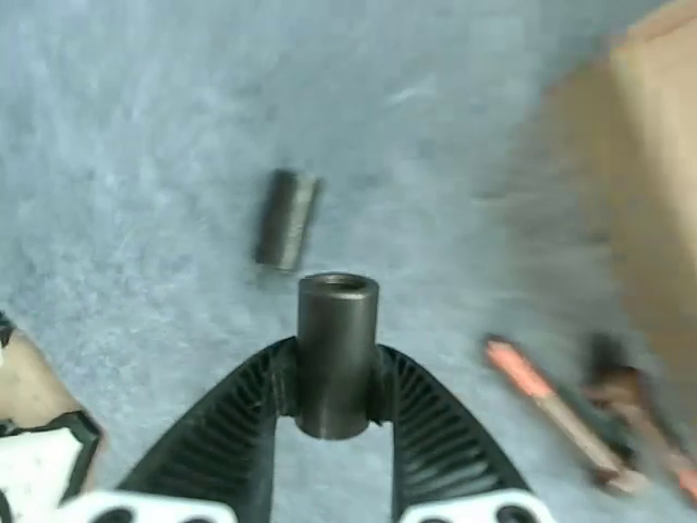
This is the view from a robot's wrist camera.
The distance from the camera to the spot at pixel x=406, y=27 exceeds that to the sleeve at x=338, y=321 by 6.9 centimetres.
A string stretched from the sleeve at x=338, y=321 to the spot at pixel x=122, y=301 would measure 11.7 centimetres.
Comparing the spot at pixel x=254, y=503 with the spot at pixel x=122, y=301, the object at greater depth is the spot at pixel x=122, y=301.
The depth of the spot at pixel x=549, y=149 minus the depth of the spot at pixel x=191, y=495 comes out to 10.1 centimetres.
The spot at pixel x=158, y=36 appears at a camera distance of 17.7 centimetres.
Looking through the camera, the spot at pixel x=469, y=53 is about 17.6 centimetres away.
The 3D distance between the spot at pixel x=191, y=495 and the spot at pixel x=549, y=149 comes to 15.9 centimetres.
The distance of the spot at pixel x=469, y=53 from the spot at pixel x=158, y=36 is about 11.2 centimetres.
